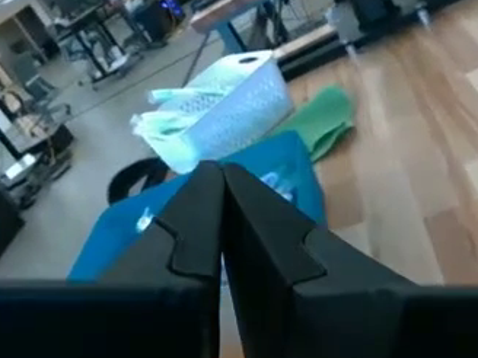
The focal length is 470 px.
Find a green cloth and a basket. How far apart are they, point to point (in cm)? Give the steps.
Green cloth: at (319, 120), depth: about 57.1 cm
Basket: at (245, 112), depth: about 61.4 cm
Gap across the image: about 8.5 cm
Depth gap = 61.4 - 57.1 = 4.3 cm
Straight-line distance = sqrt(gap across the image^2 + depth gap^2) = sqrt(8.5^2 + 4.3^2) = 9.5 cm
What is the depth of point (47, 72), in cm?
565.7
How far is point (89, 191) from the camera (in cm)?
359.2
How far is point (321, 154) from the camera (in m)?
0.519
